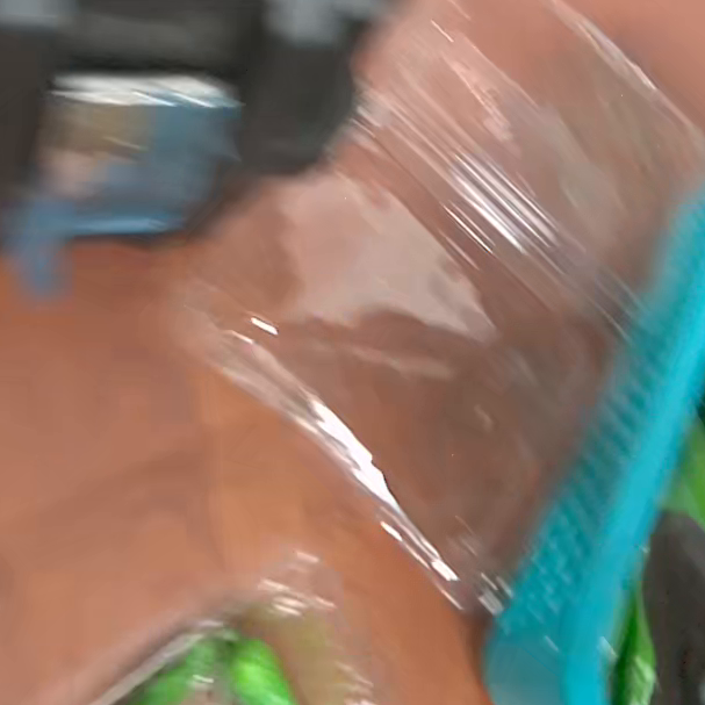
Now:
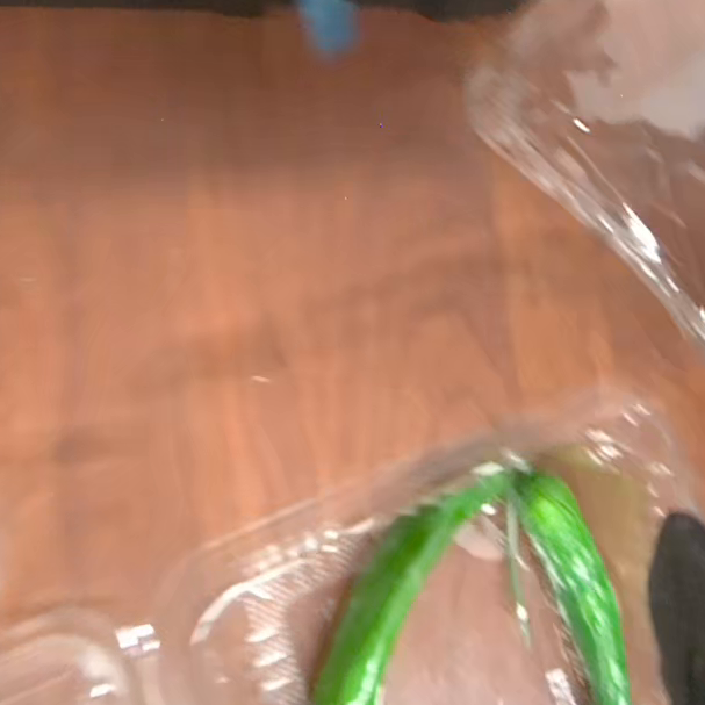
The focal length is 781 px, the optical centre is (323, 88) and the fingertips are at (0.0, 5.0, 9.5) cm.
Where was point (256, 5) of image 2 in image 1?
out of view
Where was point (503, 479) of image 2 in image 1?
[209, 649]
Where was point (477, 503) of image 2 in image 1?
[188, 679]
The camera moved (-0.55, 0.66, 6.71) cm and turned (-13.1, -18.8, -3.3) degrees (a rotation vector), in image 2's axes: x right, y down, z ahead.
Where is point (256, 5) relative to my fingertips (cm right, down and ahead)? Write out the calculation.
Same point in image 1: out of view, so can't triangulate
Depth: about 24.5 cm
Right of the camera: about -2.1 cm
Down from the camera: about -2.4 cm
From the fingertips = (right, down, depth) - fingertips = (-2.1, -2.4, 24.5) - (0.0, 5.0, 9.5) = (-2.1, -7.4, 15.0) cm
Between the fingers? no
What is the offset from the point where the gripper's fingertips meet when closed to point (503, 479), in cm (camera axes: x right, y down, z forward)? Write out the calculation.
Same point in image 1: (209, 649)
Lens distortion: small, but non-square pixels can throw off triangulation
Depth: about 22.6 cm
Right of the camera: about 5.2 cm
Down from the camera: about 10.6 cm
From the fingertips = (right, down, depth) - fingertips = (5.2, 10.6, 22.6) - (0.0, 5.0, 9.5) = (5.2, 5.6, 13.1) cm
Between the fingers? no
